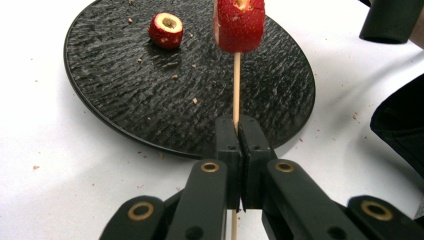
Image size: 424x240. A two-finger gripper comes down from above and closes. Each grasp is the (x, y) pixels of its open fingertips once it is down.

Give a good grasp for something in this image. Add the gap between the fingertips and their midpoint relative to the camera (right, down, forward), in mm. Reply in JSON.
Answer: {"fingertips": [[135, 31], [193, 43]], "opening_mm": 52, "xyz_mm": [-42, -75, 195]}

